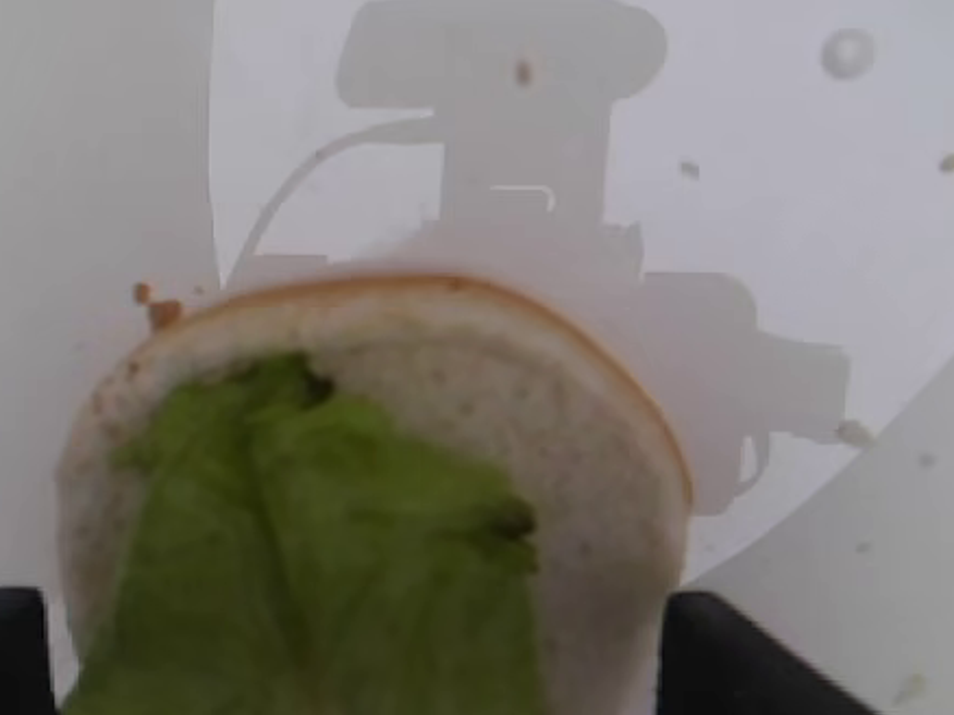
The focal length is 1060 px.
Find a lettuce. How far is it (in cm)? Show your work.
Position in the image: (310, 689)
Edges: (119, 592), (541, 681)
Apparent size = sqrt((541 - 119)**2 + (681 - 592)**2) = 431 px
Actual size ~ 5.6 cm
Distance = focal length * actual size / apparent size = 1060 * 5.6 / 431 = 13.8 cm
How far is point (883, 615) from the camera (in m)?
0.149
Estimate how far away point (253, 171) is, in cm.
14.4
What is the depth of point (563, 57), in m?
0.134
